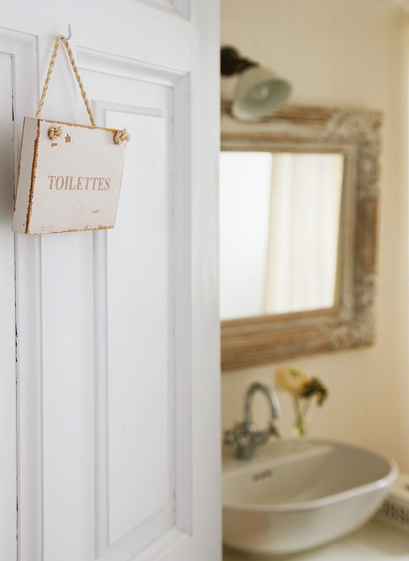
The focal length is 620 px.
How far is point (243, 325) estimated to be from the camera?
1.71 metres

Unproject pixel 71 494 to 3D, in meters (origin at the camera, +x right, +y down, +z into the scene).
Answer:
(-0.14, 0.23, 0.67)

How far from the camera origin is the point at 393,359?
2193 millimetres

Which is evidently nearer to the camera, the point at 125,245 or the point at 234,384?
the point at 125,245

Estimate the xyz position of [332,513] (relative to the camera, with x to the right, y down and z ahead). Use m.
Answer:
(0.28, 0.50, 1.33)

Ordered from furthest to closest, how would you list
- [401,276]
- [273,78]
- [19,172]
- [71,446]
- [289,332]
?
1. [401,276]
2. [289,332]
3. [273,78]
4. [71,446]
5. [19,172]

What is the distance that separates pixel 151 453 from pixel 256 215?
3.42ft

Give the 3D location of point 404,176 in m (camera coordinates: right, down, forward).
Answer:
(0.69, -0.36, 2.16)

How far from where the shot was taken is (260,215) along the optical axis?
175cm

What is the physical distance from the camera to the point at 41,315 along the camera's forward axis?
627 mm

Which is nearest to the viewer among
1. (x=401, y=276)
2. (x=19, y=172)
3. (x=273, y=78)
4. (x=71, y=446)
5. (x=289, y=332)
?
(x=19, y=172)

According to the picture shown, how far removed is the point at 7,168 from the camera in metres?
0.60

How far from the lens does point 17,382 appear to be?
2.02 feet

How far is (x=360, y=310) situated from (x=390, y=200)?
42 centimetres

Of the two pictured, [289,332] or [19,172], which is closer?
[19,172]

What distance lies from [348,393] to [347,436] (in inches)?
5.7

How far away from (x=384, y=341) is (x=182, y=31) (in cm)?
160

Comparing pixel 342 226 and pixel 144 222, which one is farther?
pixel 342 226

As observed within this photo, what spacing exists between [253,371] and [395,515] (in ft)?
1.71

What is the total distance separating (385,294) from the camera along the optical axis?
2.15m

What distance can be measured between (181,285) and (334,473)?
106 centimetres

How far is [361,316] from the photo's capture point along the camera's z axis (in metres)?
2.01

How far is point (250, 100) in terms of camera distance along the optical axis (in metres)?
1.62
